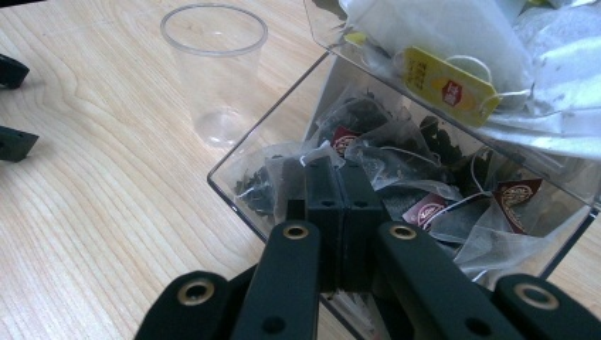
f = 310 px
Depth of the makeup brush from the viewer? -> I don't see the makeup brush anywhere in the frame.
